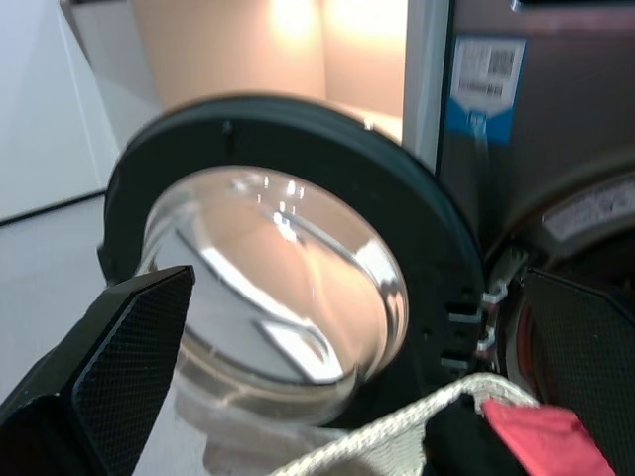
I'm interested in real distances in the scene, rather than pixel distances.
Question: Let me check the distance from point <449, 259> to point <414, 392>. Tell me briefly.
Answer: It comes to 16.6 cm.

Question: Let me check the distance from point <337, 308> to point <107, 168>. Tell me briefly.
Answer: It comes to 137.2 cm.

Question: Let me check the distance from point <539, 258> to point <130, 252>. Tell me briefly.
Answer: It comes to 37.4 cm.

